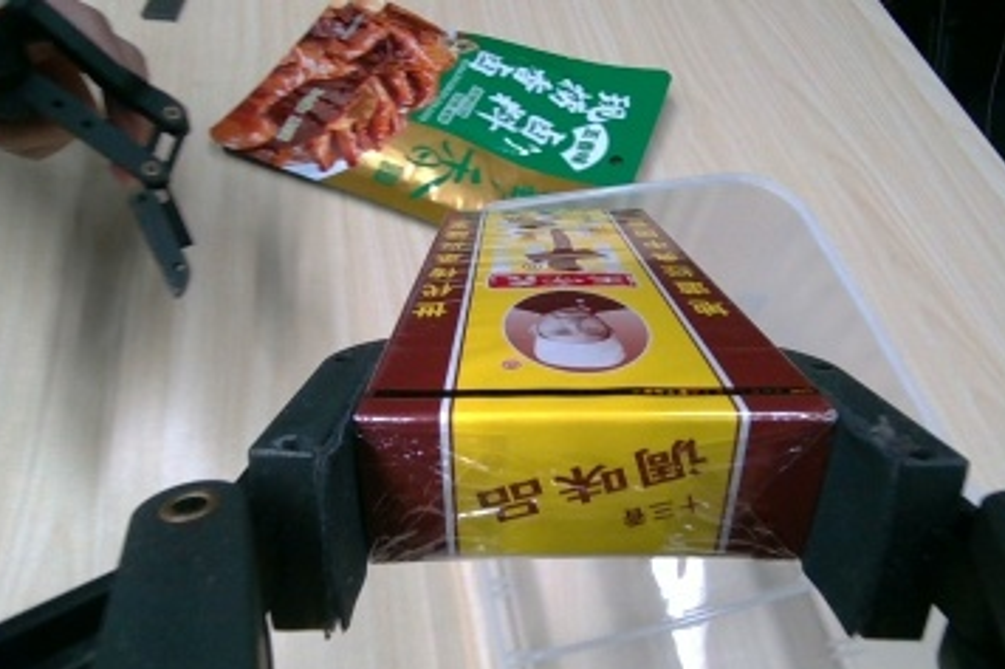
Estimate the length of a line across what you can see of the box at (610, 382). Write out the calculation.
Real size ≈ 5.6 cm
Opposite edges: (370, 386), (805, 380)
Size in pixels = √((805 - 370)² + (386 - 380)²) = 435 px
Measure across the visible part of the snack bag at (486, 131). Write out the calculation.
Real size ≈ 22.6 cm
Opposite edges: (266, 76), (636, 169)
Size in pixels = √((636 - 266)² + (169 - 76)²) = 382 px
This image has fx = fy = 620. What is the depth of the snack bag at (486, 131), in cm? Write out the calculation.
Depth = focal length · real size / size in pixels = 620 · 22.6 / 382 = 36.7 cm
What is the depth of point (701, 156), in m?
0.37
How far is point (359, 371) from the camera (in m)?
0.09
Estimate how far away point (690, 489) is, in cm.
7.5
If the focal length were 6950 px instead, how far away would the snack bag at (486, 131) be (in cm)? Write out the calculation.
Depth = focal length · real size / size in pixels = 6950 · 22.6 / 382 = 411.2 cm
